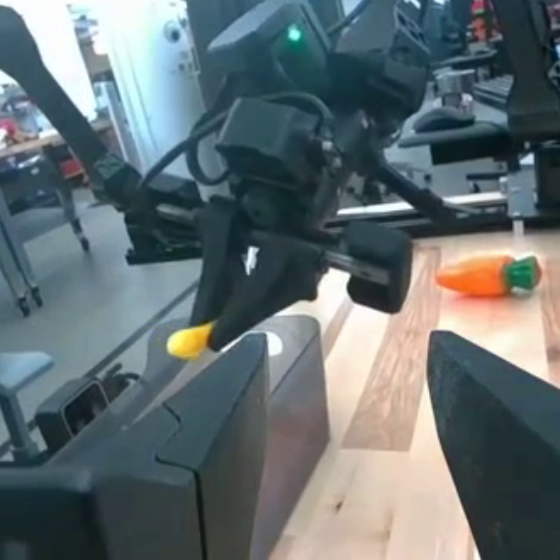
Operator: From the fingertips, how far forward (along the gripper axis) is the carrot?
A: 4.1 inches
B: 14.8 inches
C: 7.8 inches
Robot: B
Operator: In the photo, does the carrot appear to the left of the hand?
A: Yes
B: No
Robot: B
